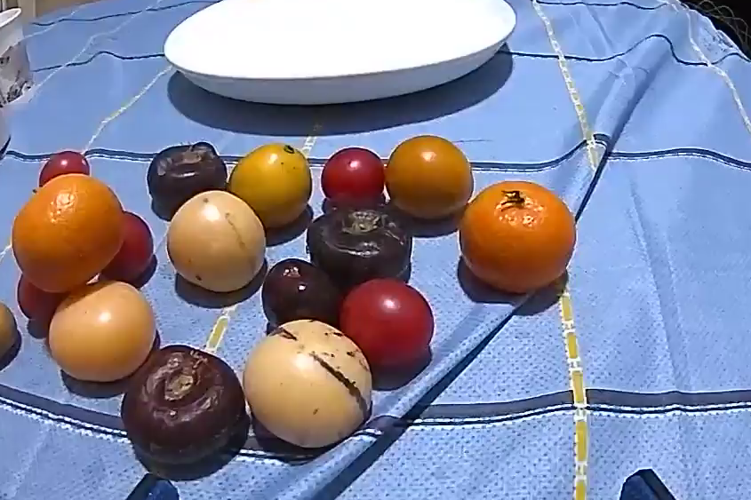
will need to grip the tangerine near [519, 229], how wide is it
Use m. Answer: I'd say 0.043 m.
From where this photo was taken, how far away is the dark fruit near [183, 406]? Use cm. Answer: The camera is 16.1 cm from the dark fruit near [183, 406].
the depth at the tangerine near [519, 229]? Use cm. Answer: Its depth is about 19.2 cm.
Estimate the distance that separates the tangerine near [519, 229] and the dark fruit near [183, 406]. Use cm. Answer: My estimate is 13.0 cm.
